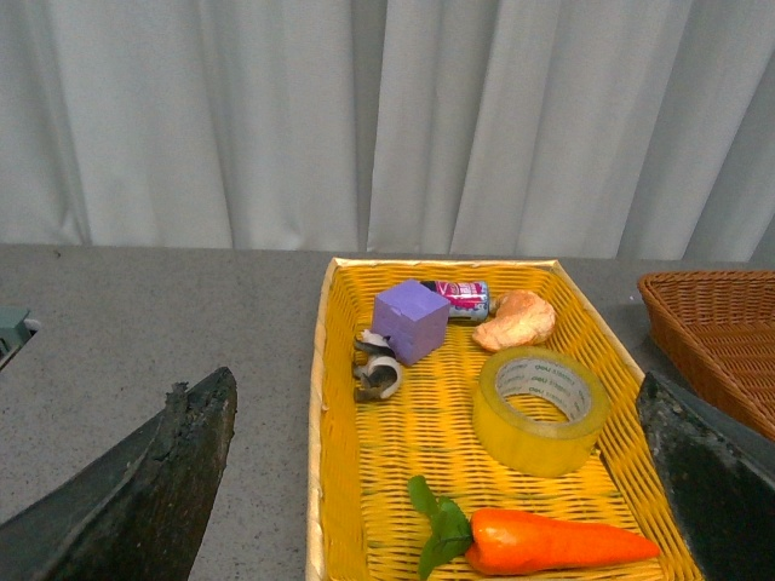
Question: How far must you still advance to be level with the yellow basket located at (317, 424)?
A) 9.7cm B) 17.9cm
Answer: B

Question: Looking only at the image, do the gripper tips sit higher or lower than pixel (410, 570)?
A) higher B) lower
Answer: A

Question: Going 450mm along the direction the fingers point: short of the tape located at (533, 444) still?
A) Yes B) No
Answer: B

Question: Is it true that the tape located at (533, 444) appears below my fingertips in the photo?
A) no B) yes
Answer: B

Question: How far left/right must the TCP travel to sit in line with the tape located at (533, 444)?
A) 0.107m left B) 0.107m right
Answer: B

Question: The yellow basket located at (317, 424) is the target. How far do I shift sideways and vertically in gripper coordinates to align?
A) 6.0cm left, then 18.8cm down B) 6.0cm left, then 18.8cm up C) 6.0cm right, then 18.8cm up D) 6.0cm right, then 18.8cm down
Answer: A

